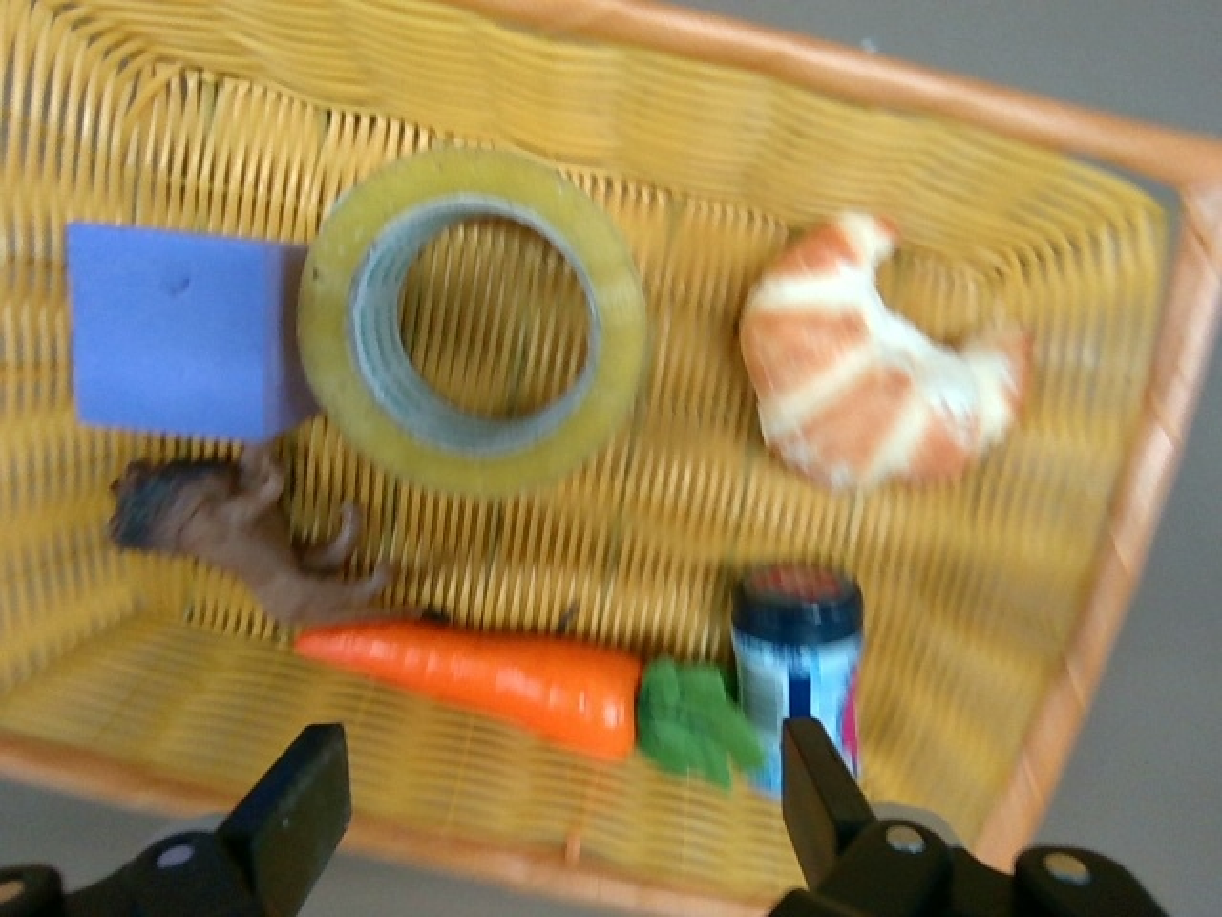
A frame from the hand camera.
Excluding the object nearer the right edge of the view, which one remains, the tape or the croissant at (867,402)?
A: the croissant B: the tape
=> B
Two claims: the tape is to the left of the croissant, or the tape is to the right of the croissant, from the camera's view. Which direction appears in the true claim: right or left?
A: right B: left
=> B
